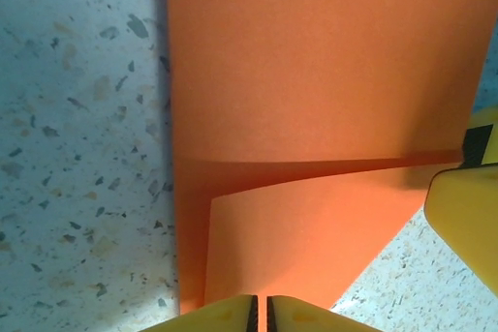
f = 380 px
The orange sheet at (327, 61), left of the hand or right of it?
That's right.
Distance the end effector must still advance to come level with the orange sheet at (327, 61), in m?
0.033 m in the pointing direction.
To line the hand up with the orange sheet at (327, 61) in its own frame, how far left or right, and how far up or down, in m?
It's 0.016 m to the right and 0.055 m up.
